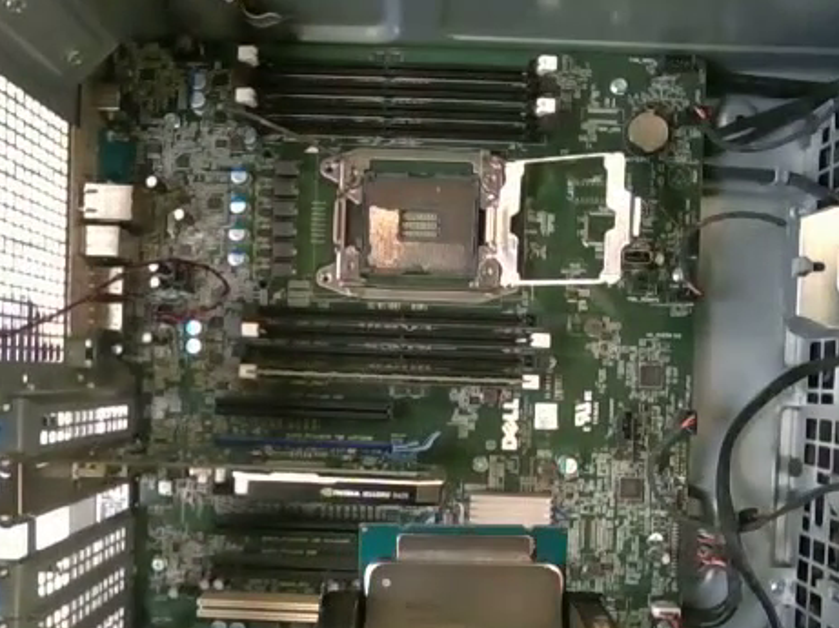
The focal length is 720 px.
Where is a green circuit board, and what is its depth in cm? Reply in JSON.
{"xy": [548, 426], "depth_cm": 37.1}
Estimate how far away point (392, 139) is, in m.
0.37
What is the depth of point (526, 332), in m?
0.37
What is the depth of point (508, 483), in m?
0.37
